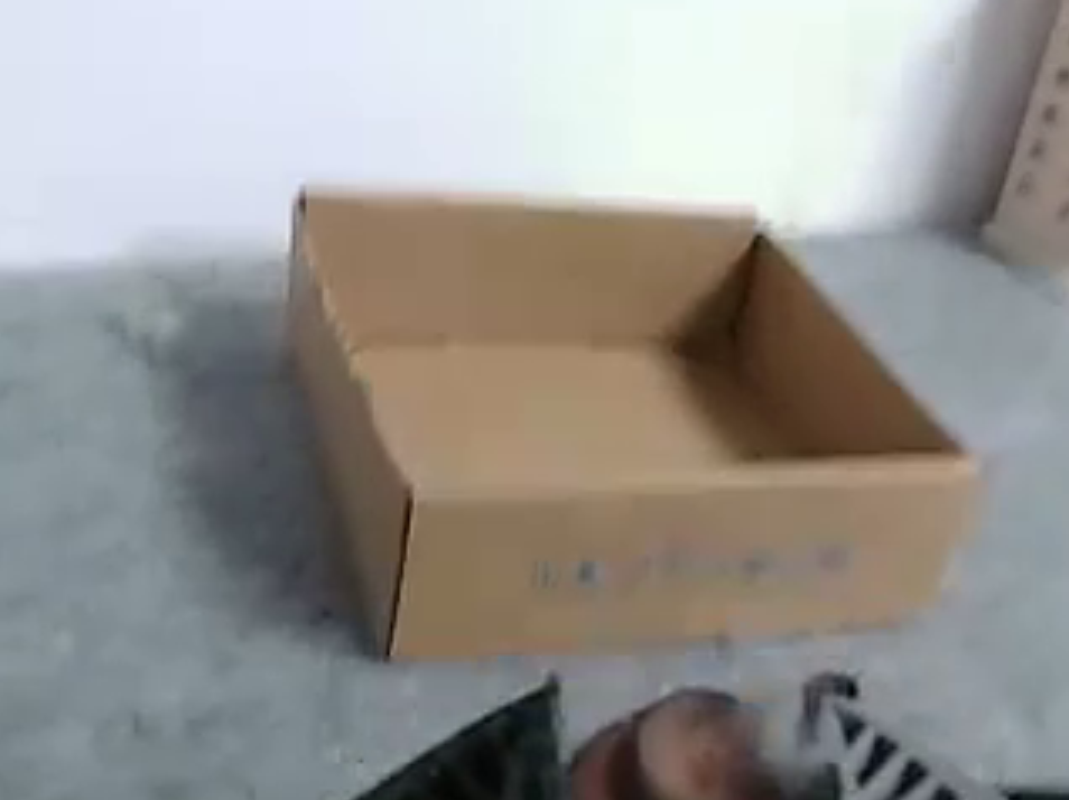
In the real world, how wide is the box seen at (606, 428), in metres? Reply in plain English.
0.169 metres or so.
